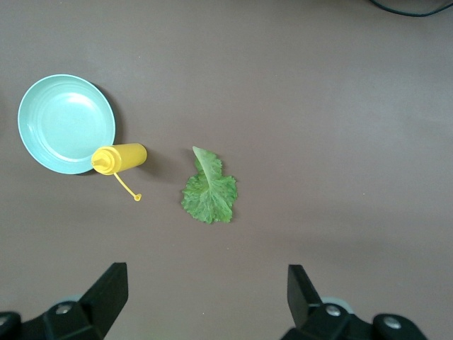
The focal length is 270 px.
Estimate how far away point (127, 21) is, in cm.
54.0
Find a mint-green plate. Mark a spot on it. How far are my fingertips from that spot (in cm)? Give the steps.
Where the fingertips would meet: pixel (210, 271), depth ≈ 16.4 cm
Mint-green plate: pixel (65, 118), depth ≈ 56.5 cm
Forward = object depth - fingertip depth = 56.5 - 16.4 = 40.1 cm
Right of the fingertips ≈ -32.8 cm
Down from the fingertips ≈ -16.9 cm
Straight-line distance = √(forward² + right² + down²) = √(40.1² + (-32.8)² + (-16.9)²) = 54.5 cm
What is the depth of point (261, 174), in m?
0.579
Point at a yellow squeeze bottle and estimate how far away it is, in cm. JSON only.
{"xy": [112, 159], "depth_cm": 43.3}
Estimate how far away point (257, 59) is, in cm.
54.4
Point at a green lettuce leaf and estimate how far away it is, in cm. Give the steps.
Pixel: (209, 193)
Edge pixels: (203, 221), (218, 158)
Apparent span = √((218 - 203)² + (221 - 158)²) = 65 px
True span ≈ 14.0 cm
Distance from the camera = focal length · true span / apparent span = 270 · 14.0 / 65 = 58.2 cm
